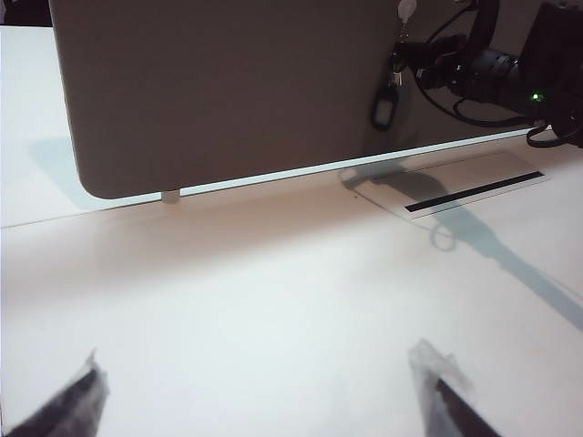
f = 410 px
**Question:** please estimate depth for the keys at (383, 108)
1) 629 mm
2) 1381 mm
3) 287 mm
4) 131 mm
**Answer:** 1) 629 mm

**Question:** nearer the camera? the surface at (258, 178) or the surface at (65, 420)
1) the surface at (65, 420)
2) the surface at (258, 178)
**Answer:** 1) the surface at (65, 420)

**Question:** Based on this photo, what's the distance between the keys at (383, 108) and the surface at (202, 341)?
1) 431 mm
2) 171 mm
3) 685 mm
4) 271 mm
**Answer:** 1) 431 mm

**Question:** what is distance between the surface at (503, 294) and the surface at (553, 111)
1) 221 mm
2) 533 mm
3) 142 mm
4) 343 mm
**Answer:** 1) 221 mm

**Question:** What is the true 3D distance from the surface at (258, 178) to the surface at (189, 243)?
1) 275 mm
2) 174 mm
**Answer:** 2) 174 mm

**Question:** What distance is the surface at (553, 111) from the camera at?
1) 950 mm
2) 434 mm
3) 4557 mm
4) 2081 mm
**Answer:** 2) 434 mm

